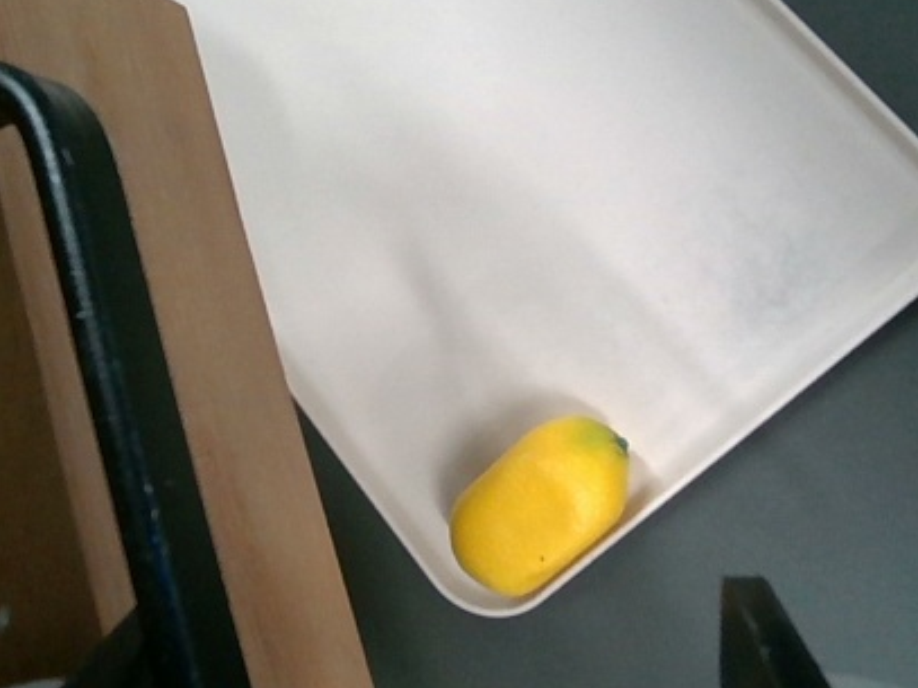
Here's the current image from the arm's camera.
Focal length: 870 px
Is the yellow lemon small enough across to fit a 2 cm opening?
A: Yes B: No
B: No
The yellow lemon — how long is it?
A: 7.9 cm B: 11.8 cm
A: 7.9 cm
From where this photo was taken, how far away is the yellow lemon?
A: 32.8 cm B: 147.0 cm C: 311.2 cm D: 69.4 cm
A: 32.8 cm
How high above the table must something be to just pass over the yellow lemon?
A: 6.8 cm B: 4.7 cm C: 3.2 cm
B: 4.7 cm
